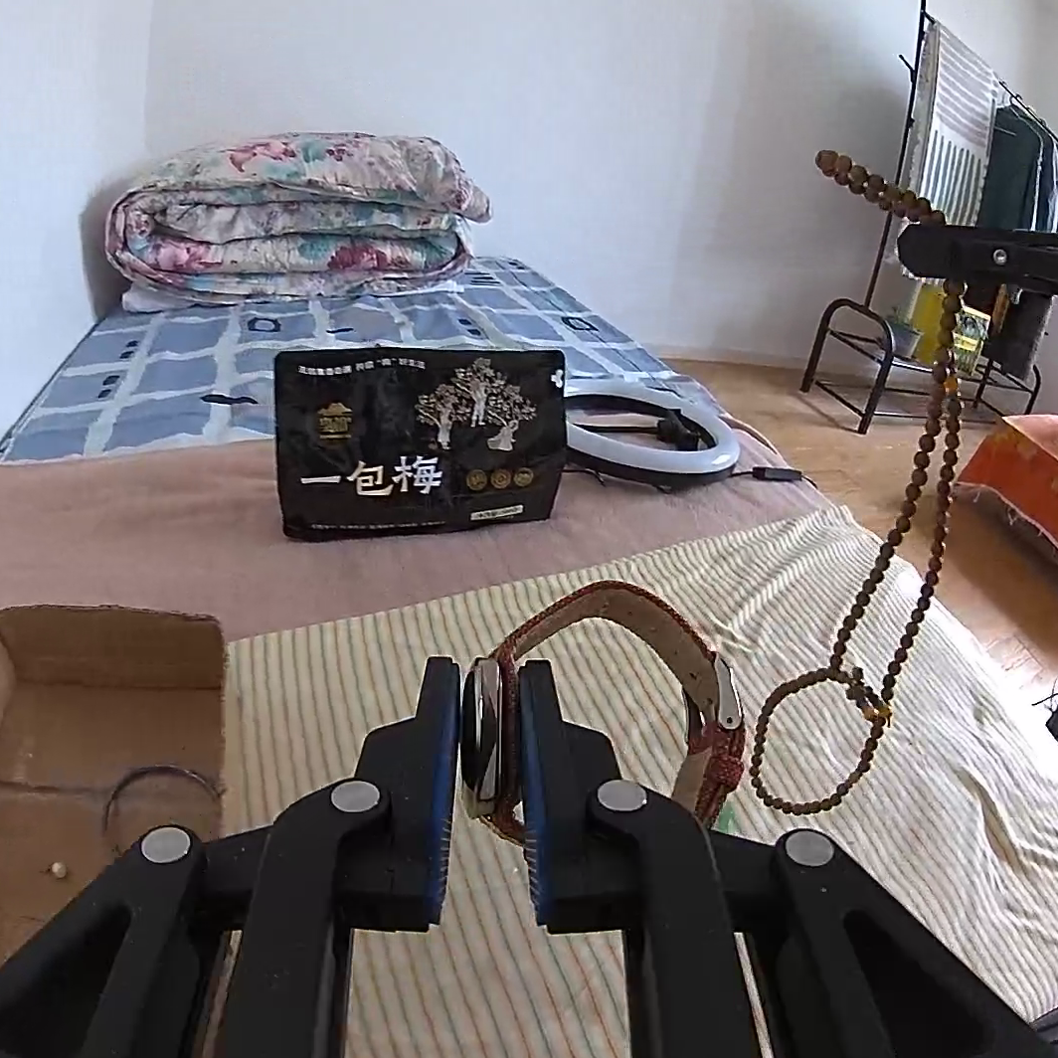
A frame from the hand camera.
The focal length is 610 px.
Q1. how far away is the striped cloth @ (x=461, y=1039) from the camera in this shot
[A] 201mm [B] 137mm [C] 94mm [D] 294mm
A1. A

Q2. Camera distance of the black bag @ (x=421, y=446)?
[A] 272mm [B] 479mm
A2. B

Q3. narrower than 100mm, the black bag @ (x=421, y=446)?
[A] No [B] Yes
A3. A

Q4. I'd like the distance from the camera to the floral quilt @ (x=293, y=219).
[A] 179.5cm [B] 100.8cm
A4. B

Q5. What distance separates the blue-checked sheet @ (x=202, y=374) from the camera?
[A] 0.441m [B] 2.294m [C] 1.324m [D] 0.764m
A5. D

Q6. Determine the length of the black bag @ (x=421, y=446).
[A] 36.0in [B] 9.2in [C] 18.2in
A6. B

